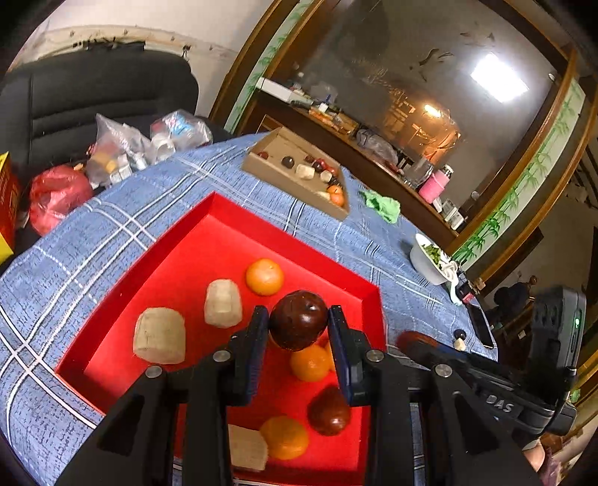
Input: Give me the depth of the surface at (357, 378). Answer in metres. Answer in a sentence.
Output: The surface at (357, 378) has a depth from the camera of 0.068 meters.
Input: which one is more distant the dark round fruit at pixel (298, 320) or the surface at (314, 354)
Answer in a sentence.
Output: Depth comparison of the dark round fruit at pixel (298, 320) and the surface at (314, 354): the farther is the surface at (314, 354).
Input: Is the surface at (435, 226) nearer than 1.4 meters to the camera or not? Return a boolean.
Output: true
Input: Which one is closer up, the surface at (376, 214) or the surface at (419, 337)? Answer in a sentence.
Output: Comparing the surface at (376, 214) with the surface at (419, 337), the nearer to the camera is the surface at (419, 337).
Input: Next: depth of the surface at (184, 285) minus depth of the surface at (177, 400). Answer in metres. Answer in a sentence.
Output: From the camera, the surface at (184, 285) is more distant than the surface at (177, 400) by 0.117 meters.
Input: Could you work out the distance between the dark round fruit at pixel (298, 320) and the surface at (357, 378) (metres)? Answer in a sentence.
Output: The vector from the dark round fruit at pixel (298, 320) to the surface at (357, 378) has a length of 0.042 meters.
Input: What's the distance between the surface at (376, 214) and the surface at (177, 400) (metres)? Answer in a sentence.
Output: The estimated distance from the surface at (177, 400) to the surface at (376, 214) is 0.620 meters.
